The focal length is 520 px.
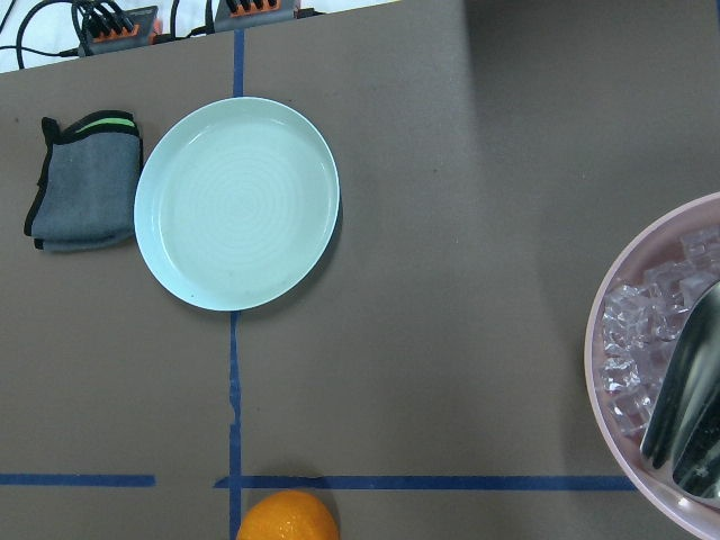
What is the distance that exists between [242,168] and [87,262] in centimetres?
17.4

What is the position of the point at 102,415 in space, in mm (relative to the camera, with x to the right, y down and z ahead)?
(-229, 131, 460)

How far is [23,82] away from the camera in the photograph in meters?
0.54

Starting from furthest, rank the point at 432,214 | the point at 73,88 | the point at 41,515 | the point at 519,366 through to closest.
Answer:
the point at 73,88, the point at 41,515, the point at 432,214, the point at 519,366

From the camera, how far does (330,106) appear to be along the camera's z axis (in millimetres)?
462

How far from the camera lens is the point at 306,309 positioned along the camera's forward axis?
0.44 metres

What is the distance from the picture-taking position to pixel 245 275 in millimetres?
449

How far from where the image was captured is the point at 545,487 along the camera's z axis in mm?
377

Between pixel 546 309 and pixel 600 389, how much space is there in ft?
0.30

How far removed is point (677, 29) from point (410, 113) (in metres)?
0.22

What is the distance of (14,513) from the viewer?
46.3 centimetres

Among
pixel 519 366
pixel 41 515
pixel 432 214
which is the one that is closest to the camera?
pixel 519 366

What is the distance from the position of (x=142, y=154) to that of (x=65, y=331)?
7.05 inches

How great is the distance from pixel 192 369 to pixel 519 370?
271 mm

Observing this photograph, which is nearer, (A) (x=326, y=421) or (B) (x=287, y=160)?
(A) (x=326, y=421)

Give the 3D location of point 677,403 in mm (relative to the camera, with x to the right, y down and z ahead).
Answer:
(181, 77, 297)

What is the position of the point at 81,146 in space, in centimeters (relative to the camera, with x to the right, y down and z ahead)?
(-26.1, -11.4, 48.5)

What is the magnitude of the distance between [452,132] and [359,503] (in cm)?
30.7

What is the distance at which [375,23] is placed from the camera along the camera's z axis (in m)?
0.47

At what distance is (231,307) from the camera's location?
0.43 meters

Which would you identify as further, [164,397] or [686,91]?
[164,397]

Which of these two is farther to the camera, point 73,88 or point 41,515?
point 73,88

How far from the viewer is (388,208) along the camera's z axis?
0.43 metres
